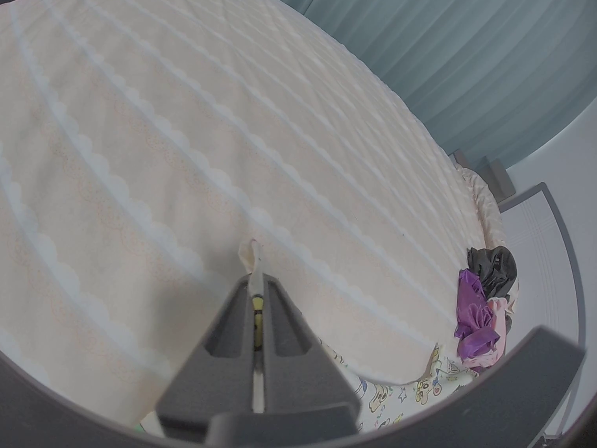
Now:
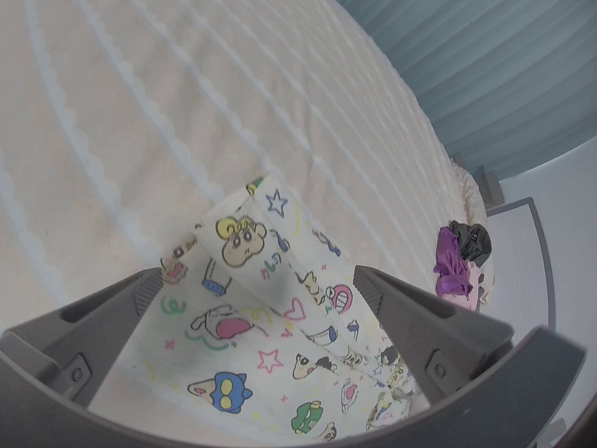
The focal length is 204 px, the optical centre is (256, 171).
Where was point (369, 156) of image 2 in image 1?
[361, 248]
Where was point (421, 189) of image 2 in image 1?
[434, 238]
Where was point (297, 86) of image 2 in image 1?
[221, 179]
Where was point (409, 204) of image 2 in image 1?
[421, 279]
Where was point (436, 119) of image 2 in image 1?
[428, 119]
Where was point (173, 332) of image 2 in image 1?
out of view
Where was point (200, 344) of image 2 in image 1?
out of view
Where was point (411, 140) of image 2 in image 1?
[412, 171]
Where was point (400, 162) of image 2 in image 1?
[404, 221]
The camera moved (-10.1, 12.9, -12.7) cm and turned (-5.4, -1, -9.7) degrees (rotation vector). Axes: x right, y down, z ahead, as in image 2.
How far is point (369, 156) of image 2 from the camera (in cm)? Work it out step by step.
Same point in image 1: (361, 248)
Lens distortion: too large to triangulate
Estimated depth ≈ 37.4 cm
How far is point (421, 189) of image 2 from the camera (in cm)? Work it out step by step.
Same point in image 1: (434, 238)
Lens distortion: too large to triangulate
Estimated depth ≈ 48.7 cm
